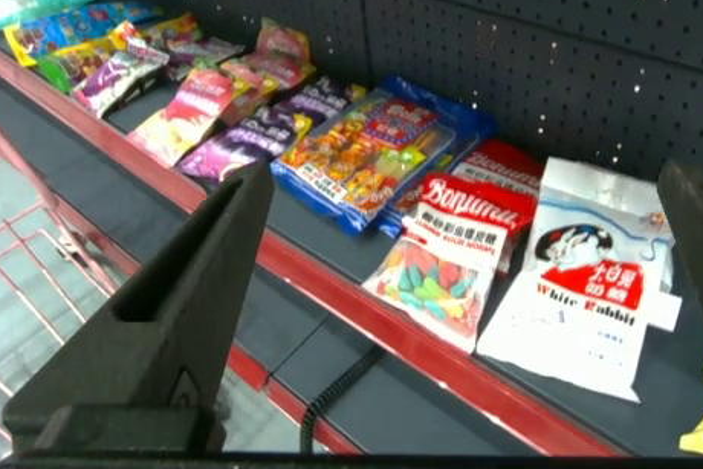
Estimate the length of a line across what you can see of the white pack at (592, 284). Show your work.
Actual span ≈ 21.2 cm
Opposite edges: (561, 378), (630, 177)
Span in pixels = √((630 - 561)² + (378 - 177)²) = 213 px
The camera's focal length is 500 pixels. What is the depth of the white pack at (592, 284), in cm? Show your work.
Distance from the camera = focal length · actual span / span in pixels = 500 · 21.2 / 213 = 49.8 cm
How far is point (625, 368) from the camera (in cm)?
43.2
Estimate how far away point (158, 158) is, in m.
0.67
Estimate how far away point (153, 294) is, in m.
0.08
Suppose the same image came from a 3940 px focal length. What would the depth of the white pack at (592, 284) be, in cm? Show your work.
Distance from the camera = focal length · actual span / span in pixels = 3940 · 21.2 / 213 = 392.2 cm
